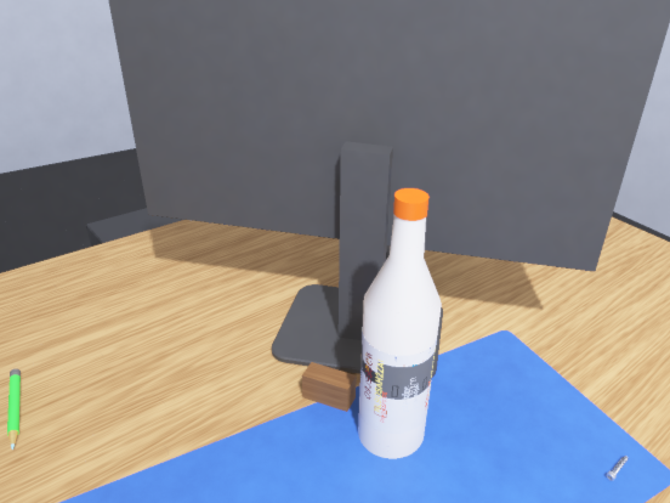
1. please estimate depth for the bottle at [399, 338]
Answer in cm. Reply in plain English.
It's 53.4 cm away.
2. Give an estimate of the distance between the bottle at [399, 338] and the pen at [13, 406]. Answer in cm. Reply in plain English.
roughly 45.3 cm
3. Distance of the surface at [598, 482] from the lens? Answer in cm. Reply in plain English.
Around 59.1 cm.
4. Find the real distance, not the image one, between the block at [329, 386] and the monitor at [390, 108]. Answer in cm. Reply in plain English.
I'd say 32.5 cm.
